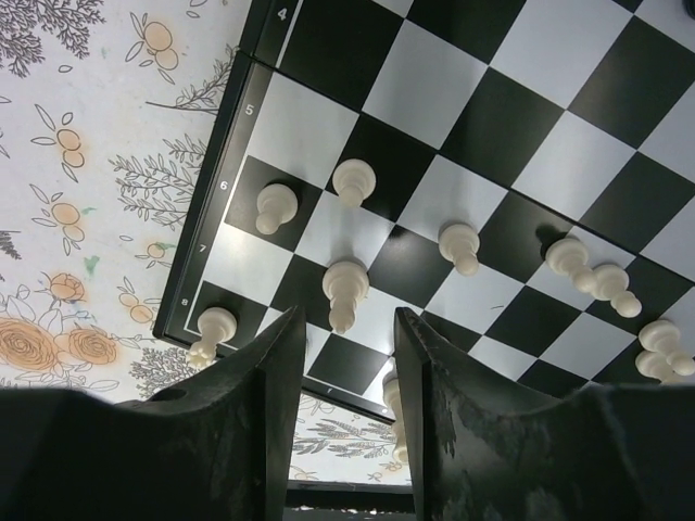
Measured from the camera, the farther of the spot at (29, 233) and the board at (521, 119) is the spot at (29, 233).
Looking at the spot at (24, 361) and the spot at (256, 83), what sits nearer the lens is the spot at (256, 83).
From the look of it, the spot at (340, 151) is 6.2in from the camera.
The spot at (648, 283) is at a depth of 7.0in.
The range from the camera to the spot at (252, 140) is 6.2in.
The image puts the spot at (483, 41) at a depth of 5.4in.
